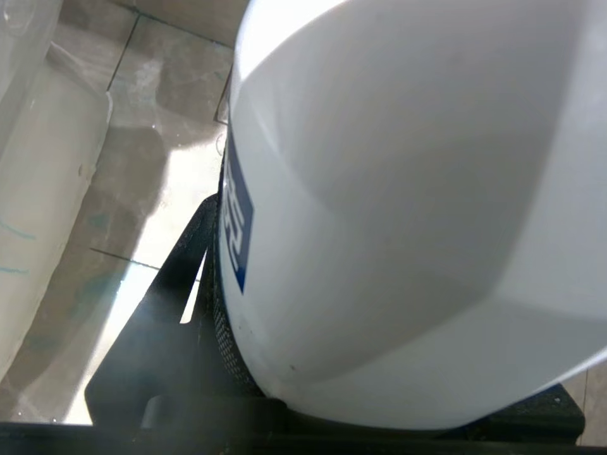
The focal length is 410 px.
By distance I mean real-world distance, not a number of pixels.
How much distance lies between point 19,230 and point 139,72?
31.1 cm

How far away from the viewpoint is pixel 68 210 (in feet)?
1.69

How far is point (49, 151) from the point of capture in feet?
1.43

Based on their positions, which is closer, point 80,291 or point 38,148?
point 38,148

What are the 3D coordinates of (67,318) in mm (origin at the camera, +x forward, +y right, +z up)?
(518, -315, -122)

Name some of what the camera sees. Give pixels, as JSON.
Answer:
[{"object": "cleaner", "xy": [437, 209]}]

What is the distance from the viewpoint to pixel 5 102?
0.654 ft

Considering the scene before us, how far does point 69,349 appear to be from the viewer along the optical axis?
0.51 m

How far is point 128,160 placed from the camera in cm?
57.7

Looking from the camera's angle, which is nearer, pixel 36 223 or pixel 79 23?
pixel 36 223

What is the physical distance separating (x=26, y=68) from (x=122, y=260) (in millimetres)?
377

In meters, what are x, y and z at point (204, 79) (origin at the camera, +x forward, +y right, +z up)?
(0.634, -0.158, 0.234)

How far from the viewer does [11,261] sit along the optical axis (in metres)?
0.41

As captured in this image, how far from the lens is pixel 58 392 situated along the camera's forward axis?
0.50 meters

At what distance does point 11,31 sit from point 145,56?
46.9 cm

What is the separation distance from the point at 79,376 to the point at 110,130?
345mm

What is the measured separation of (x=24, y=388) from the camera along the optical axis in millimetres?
487
